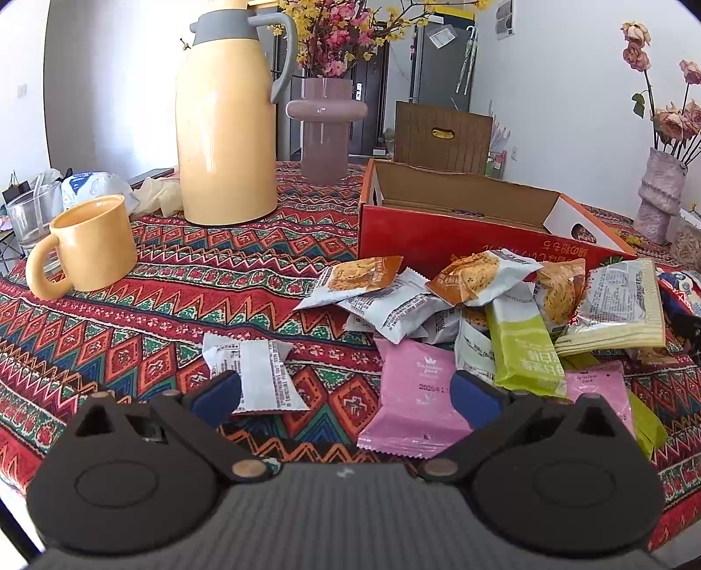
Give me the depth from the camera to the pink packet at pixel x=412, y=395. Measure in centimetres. Looking through the camera, the pink packet at pixel x=412, y=395 is about 17.2 cm away.
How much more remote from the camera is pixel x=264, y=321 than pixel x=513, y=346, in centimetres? Depth-wise, pixel x=264, y=321 exceeds pixel x=513, y=346 by 7.4 cm.
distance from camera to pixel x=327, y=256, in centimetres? From the viewpoint of this photo, pixel x=327, y=256 is 34.5 cm away.
